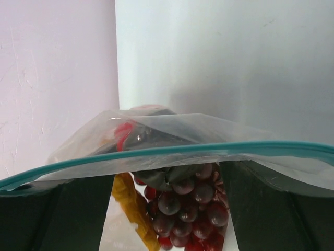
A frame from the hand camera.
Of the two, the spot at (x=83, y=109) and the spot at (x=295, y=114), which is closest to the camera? the spot at (x=295, y=114)
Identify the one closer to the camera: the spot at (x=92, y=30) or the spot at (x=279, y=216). the spot at (x=279, y=216)
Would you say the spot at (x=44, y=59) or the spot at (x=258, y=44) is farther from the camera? the spot at (x=44, y=59)
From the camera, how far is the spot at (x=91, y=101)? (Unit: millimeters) approximately 569 millimeters
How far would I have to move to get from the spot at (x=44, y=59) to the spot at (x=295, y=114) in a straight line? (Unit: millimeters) approximately 563 millimeters
